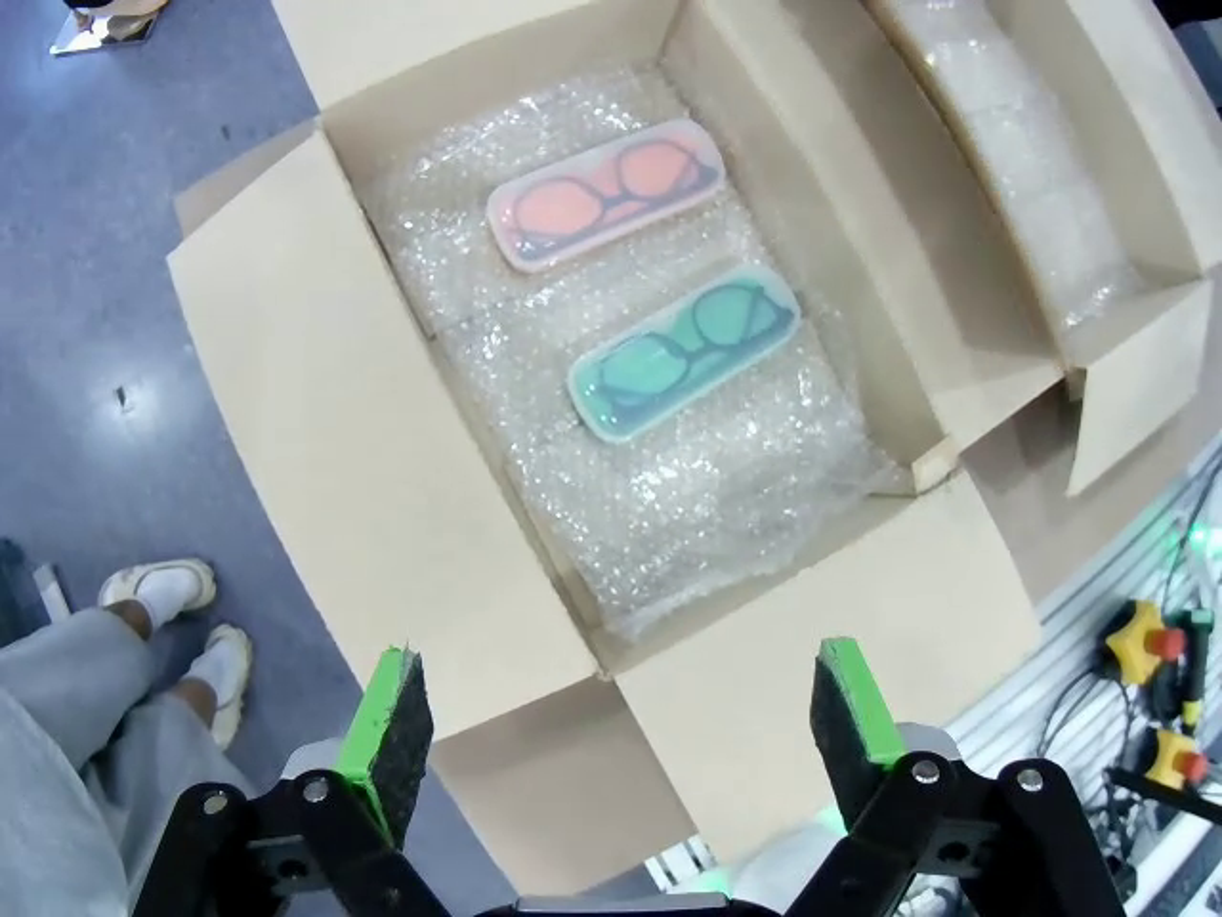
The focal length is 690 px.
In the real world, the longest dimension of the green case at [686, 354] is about 6.3 inches.
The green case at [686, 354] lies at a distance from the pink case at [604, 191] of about 4.8 inches.
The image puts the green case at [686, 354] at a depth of 16.9 inches.
